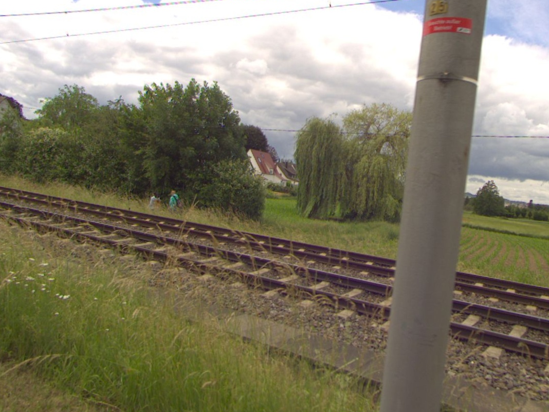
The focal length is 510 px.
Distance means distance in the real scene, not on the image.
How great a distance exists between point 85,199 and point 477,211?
2343 cm

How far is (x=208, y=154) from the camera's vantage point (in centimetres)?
2818

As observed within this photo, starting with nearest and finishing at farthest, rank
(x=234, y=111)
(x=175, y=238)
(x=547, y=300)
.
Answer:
(x=547, y=300)
(x=175, y=238)
(x=234, y=111)

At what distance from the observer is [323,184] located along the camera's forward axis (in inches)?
2110

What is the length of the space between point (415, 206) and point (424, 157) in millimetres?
166

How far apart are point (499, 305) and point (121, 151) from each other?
92.2 feet

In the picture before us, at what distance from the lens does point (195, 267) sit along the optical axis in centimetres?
882

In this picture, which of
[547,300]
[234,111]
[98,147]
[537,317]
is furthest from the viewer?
[98,147]

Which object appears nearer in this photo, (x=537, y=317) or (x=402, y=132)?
(x=537, y=317)

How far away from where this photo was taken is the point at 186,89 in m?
29.0

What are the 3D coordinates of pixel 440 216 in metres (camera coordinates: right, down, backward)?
(0.55, 0.03, -1.63)

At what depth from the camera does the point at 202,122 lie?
27.5 m

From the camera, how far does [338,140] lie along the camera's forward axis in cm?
5346

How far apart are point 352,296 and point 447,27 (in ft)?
22.2

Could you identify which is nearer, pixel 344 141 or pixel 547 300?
pixel 547 300

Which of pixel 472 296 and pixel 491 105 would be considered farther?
pixel 472 296

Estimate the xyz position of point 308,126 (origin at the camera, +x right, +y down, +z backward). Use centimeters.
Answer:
(390, -859, -5724)

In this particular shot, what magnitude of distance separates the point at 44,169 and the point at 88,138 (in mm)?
5338

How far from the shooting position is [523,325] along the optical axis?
693cm

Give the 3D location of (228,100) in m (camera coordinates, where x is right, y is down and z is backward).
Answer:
(-2.53, -5.75, -29.05)

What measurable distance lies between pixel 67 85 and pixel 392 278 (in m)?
68.2

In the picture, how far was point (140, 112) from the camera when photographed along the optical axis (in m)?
31.0

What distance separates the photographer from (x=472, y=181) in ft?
5.40
